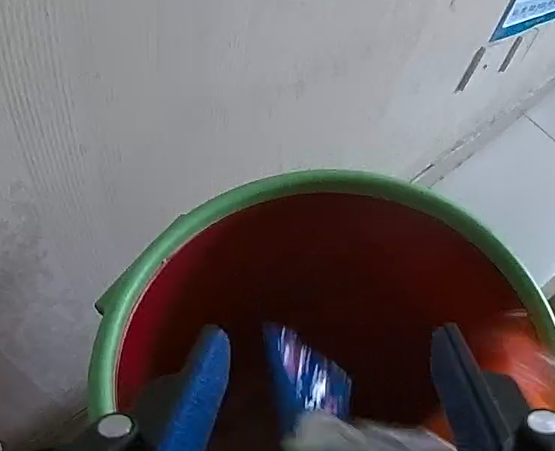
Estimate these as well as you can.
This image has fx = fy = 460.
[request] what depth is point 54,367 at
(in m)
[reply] 0.393
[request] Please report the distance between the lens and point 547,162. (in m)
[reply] 1.112
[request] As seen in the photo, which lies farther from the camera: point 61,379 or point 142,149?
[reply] point 61,379
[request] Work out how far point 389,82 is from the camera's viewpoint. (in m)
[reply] 0.474
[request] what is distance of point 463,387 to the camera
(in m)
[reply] 0.087
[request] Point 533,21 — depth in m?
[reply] 0.678
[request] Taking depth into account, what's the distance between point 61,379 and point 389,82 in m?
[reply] 0.470
